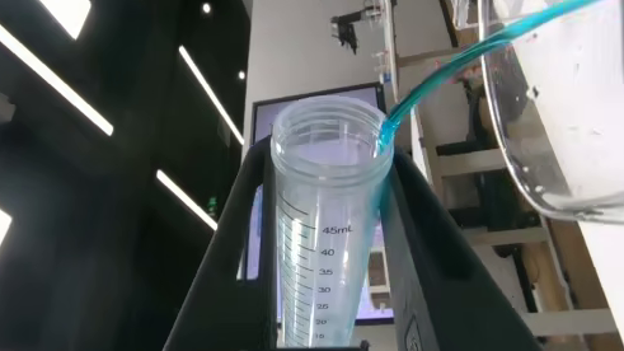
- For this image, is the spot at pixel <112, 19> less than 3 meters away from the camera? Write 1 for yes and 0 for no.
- 0
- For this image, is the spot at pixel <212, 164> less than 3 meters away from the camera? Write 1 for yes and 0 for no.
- 0
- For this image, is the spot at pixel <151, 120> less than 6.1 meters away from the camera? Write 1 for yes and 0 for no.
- 1
